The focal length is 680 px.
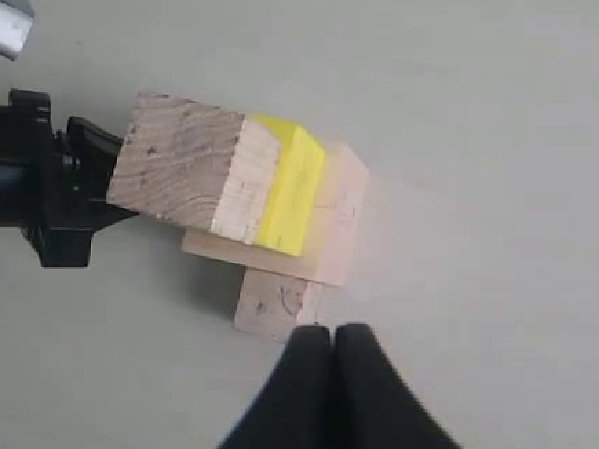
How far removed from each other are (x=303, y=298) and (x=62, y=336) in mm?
193

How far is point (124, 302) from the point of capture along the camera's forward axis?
482 millimetres

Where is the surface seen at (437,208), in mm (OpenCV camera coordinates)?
(87, -10, 426)

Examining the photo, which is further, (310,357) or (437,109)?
(437,109)

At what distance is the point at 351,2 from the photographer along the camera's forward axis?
1.521ft

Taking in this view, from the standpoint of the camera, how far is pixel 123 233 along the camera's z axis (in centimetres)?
49.0

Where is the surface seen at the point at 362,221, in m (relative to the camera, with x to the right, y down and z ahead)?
(0.041, -0.002, 0.438)

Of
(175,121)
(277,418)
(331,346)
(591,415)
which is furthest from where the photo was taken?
(591,415)

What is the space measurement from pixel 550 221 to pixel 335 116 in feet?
0.50

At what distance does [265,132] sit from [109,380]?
0.887ft

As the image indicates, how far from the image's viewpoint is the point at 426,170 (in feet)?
1.42

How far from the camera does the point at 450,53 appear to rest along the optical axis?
43.7cm

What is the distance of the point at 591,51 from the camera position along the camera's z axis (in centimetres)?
41.2

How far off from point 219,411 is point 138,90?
236 mm

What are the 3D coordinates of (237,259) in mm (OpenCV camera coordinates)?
(-34, 19, 375)

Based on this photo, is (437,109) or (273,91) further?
(273,91)

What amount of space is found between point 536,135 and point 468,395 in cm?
16.3

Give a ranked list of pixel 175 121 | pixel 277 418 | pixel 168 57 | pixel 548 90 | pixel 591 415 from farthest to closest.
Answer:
pixel 168 57 → pixel 548 90 → pixel 591 415 → pixel 175 121 → pixel 277 418

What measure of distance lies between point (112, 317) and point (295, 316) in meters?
0.15

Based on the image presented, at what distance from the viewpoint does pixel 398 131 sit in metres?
0.44

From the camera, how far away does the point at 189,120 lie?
0.888 feet

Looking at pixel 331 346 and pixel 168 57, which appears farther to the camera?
pixel 168 57

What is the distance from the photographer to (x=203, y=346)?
460 mm
